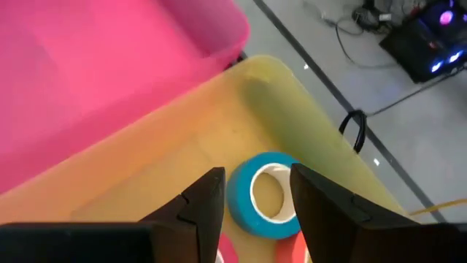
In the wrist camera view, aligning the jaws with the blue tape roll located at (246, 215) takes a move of zero centimetres left and five centimetres down.
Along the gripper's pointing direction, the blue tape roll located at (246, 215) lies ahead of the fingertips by four centimetres.
